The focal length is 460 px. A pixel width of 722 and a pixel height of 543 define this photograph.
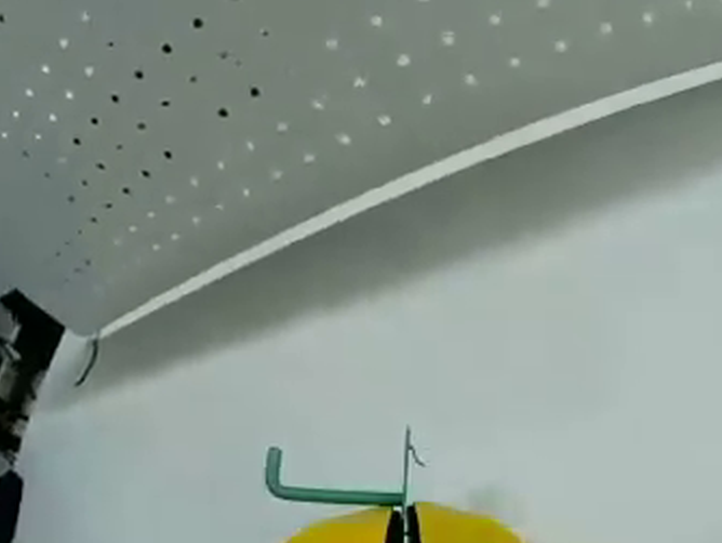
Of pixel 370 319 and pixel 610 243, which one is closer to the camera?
pixel 610 243

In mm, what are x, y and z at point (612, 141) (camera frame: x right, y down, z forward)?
(129, -69, 204)

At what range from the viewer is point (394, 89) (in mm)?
228

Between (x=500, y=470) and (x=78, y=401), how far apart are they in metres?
0.422

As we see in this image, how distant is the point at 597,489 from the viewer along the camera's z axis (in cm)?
11.6

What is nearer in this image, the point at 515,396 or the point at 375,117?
the point at 515,396

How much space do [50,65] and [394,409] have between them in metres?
0.281

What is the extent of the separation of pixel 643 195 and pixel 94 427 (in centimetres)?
43.0

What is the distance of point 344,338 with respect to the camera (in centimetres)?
22.5

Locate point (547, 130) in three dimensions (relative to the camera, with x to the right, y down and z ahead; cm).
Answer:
(10.6, -8.2, 23.8)

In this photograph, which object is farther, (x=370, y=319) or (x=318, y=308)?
(x=318, y=308)

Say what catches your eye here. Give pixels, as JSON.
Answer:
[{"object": "green metal hook assembly", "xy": [333, 496]}]

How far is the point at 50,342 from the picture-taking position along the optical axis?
7.101 ft

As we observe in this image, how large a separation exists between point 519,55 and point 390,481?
208 millimetres

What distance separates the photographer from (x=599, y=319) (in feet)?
0.503

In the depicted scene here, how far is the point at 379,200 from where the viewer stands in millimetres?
285

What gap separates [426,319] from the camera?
203mm

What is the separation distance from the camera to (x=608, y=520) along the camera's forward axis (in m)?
0.108
